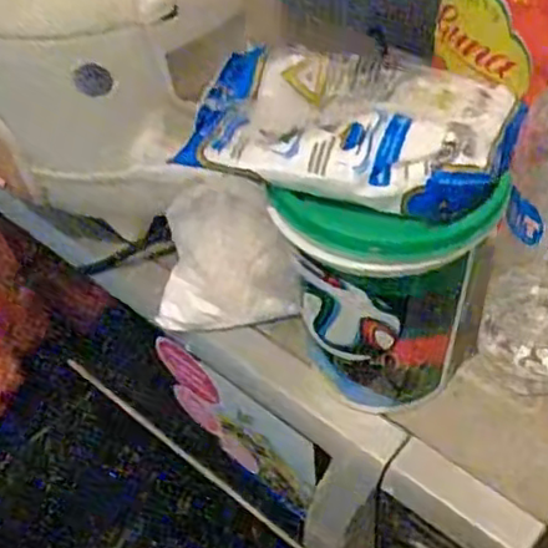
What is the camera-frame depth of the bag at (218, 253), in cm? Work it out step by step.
Opposite edges: (227, 176), (227, 329)
Real size parallel to the image plane ≈ 9.0 cm
Apparent size = 329 - 176 = 153 px
Focal length ≈ 770 px
Depth = focal length * real size / apparent size = 770 * 9.0 / 153 = 45.3 cm
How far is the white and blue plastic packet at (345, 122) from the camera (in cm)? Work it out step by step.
Opposite edges: (199, 98), (507, 168)
Real size parallel to the image plane ≈ 13.6 cm
Apparent size = sqrt((507 - 199)^2 + (168 - 98)^2) = 316 px
Depth = focal length * real size / apparent size = 770 * 13.6 / 316 = 33.1 cm
